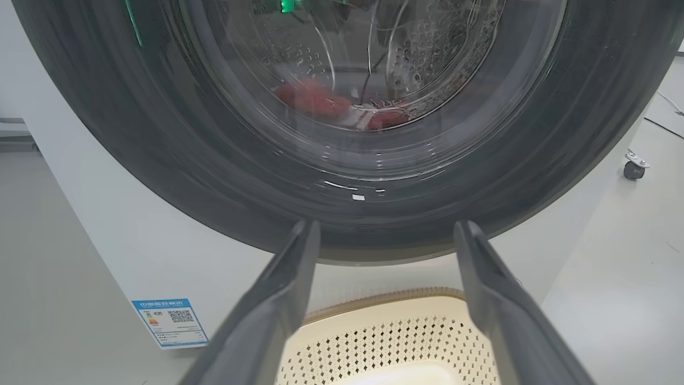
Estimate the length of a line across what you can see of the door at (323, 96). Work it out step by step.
Real span ≈ 43.0 cm
Endpoints: (64, 96), (652, 96)
Span in the image = 652 − 64 = 588 px
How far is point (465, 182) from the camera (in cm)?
31.2
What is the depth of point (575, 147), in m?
0.29
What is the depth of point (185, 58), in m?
0.25
